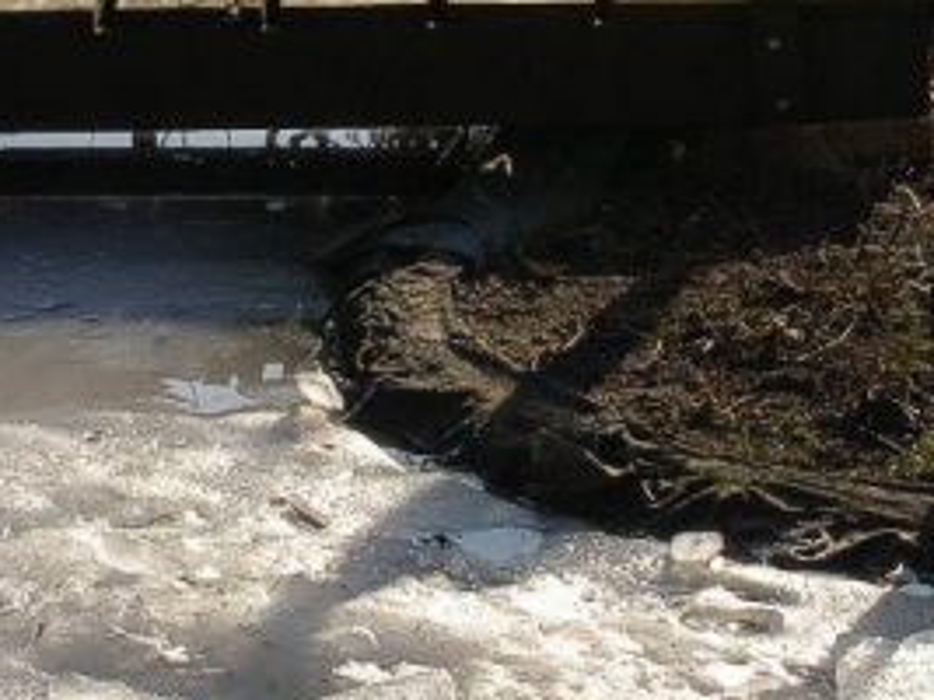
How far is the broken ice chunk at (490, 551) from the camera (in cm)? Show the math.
Endpoints: (448, 545), (542, 545)
Real size ≈ 11.2 cm
Size in pixels = 542 − 448 = 94 px
Focal length ≈ 3610 px
Distance from the camera = focal length × real size / size in pixels = 3610 × 11.2 / 94 = 430.1 cm
